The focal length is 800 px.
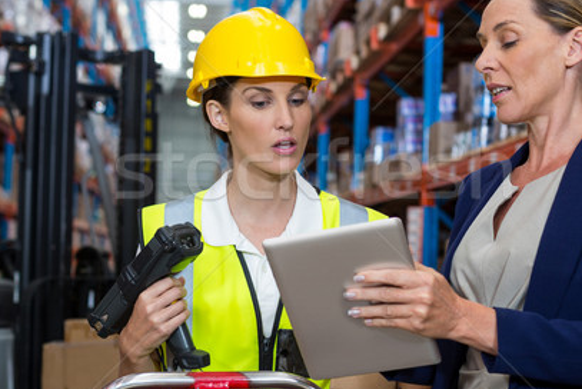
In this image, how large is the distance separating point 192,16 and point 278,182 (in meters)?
28.7

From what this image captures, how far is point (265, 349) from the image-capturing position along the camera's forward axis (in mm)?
1711

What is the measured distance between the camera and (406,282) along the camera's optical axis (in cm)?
127

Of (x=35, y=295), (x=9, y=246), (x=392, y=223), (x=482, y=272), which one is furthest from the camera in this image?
(x=9, y=246)

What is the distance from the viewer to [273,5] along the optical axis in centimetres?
1524

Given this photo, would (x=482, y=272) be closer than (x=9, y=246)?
Yes

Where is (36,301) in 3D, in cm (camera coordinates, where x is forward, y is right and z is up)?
(389, -122, -51)

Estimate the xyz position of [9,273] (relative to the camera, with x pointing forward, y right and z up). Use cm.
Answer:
(489, -169, -48)

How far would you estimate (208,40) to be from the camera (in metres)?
1.91

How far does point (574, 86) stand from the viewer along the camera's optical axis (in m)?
1.56

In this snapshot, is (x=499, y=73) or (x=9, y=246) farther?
(x=9, y=246)

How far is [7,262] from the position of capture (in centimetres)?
477

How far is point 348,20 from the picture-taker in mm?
8814

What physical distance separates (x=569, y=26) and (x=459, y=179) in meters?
2.64

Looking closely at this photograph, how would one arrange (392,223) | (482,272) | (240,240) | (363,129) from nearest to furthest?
(392,223), (482,272), (240,240), (363,129)

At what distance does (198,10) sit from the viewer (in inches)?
1148

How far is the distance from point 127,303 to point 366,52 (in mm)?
5017

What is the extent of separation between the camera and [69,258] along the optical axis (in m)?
4.14

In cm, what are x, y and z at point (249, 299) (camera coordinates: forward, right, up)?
(174, -9, -23)

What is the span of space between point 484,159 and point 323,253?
8.35ft

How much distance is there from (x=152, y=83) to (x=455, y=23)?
2.16 m

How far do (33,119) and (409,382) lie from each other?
9.62 ft

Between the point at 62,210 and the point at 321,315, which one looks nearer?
the point at 321,315
